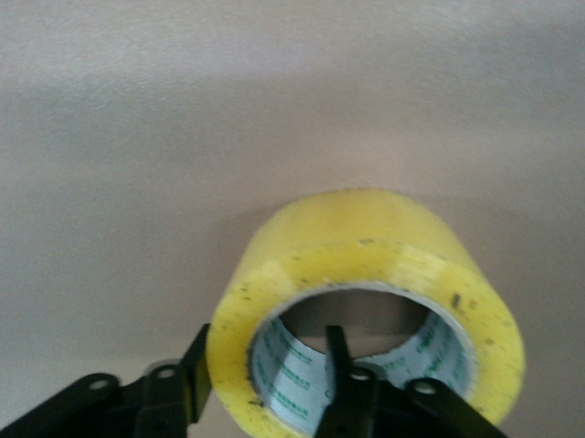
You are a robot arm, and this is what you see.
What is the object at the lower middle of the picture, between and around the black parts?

It is a roll of yellowish packing tape.

How far would I have to move to get from the surface at (16, 367) to the surface at (524, 304) in a straight line (millimetres)? Digits only.

282

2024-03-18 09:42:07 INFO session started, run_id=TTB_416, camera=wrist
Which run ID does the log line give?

The run ID in the log line is TTB_416.

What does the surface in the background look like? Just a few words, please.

Plain, smooth and greyish

Say which is nearer to the lens: the tape located at (365, 274) or the surface at (524, 304).

tape located at (365, 274)

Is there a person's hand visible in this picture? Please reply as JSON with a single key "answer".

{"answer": "no"}

